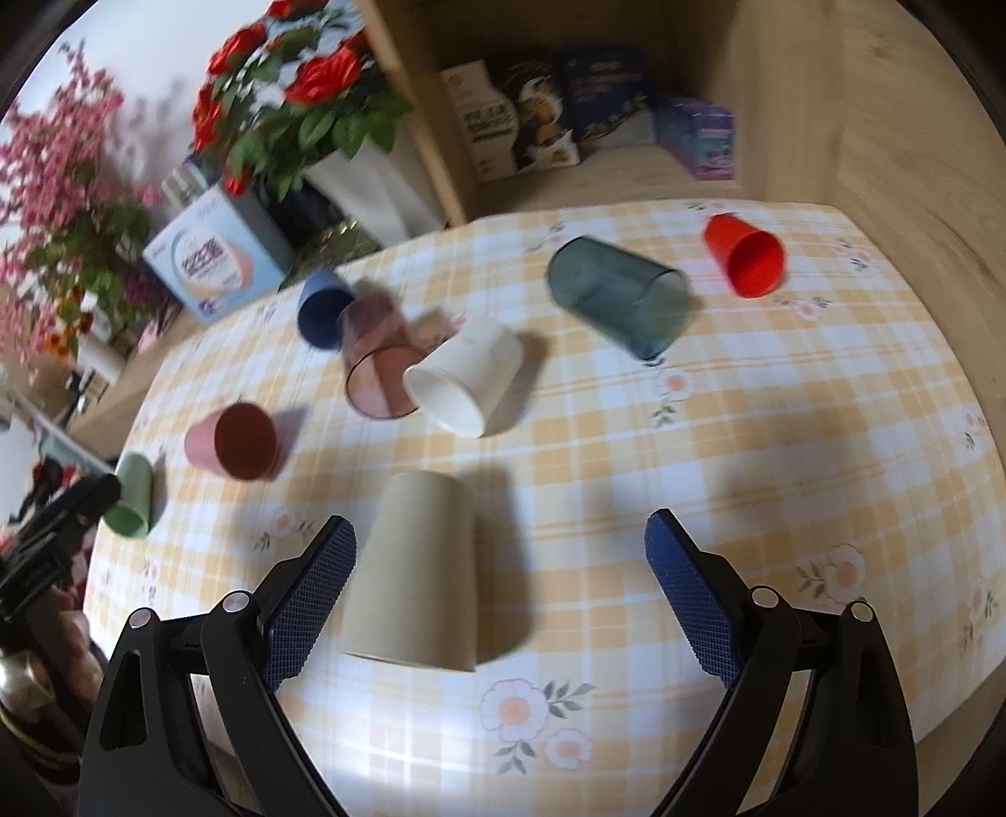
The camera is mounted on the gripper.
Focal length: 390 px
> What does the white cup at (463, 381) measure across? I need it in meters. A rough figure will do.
Around 0.05 m
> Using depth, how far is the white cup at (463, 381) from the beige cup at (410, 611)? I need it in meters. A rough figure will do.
Around 0.13 m
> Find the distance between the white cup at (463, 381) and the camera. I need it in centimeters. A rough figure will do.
Around 23 cm
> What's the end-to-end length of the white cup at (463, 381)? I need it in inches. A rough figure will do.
Around 3 in
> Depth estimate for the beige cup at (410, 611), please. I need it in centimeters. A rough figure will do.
Around 16 cm
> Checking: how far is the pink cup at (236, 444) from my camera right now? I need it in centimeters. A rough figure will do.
Around 29 cm
